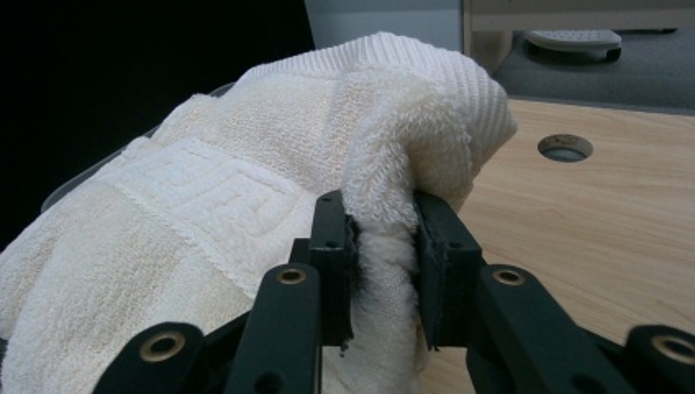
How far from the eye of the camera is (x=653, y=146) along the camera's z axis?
33.6 cm

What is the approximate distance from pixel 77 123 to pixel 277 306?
1.183m

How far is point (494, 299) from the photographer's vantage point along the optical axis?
2.48 inches

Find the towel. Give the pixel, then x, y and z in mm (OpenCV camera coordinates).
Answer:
(381,214), at (8, 4, 86)

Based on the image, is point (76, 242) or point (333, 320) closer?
point (333, 320)

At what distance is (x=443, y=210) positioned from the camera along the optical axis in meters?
0.089

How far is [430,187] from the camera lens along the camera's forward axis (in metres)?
0.098

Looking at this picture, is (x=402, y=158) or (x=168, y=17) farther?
(x=168, y=17)

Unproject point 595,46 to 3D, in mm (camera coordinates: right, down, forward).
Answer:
(1060, -637, 1504)

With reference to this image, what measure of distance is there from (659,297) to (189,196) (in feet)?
0.964

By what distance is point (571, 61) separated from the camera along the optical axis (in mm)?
1573

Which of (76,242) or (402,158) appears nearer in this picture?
(402,158)

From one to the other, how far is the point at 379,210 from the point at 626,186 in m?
0.326

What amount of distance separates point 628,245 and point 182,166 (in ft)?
1.018

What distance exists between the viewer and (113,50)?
99.5 cm

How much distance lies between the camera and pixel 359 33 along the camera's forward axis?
4.987ft

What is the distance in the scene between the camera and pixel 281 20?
1.465 metres

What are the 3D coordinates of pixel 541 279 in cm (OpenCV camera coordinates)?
(14.5, 6.2, 26.3)
